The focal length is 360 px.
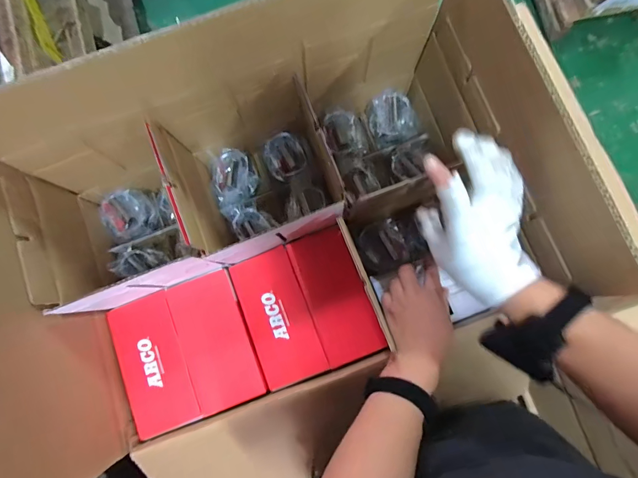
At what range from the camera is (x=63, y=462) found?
1.183 ft

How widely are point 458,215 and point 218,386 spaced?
1.202ft

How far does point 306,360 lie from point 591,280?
328 mm

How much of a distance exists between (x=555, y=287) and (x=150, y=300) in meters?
0.48

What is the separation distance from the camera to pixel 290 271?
1.622ft

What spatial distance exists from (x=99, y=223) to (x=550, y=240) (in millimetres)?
600

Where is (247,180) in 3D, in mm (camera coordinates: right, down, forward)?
(-112, -90, 562)

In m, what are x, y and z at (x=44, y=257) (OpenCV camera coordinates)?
(-0.315, 0.022, 0.415)

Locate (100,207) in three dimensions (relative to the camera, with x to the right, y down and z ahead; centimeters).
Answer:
(-33.4, -4.7, 55.3)

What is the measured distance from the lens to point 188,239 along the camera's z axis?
0.40m

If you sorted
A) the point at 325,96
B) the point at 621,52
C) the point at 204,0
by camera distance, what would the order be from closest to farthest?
the point at 325,96
the point at 621,52
the point at 204,0

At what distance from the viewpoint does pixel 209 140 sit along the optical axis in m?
0.54

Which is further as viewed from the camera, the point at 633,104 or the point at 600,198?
the point at 633,104

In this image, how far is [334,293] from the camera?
1.592 ft

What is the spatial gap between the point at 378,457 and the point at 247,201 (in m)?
0.38

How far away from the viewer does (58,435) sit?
14.25 inches

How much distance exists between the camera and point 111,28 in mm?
1164

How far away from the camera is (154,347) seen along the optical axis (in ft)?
1.60

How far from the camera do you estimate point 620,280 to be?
316mm

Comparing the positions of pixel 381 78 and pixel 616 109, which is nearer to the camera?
pixel 381 78

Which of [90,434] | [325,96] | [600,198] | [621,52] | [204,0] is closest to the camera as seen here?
[600,198]

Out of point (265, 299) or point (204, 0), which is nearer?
point (265, 299)

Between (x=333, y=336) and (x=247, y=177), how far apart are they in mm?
274
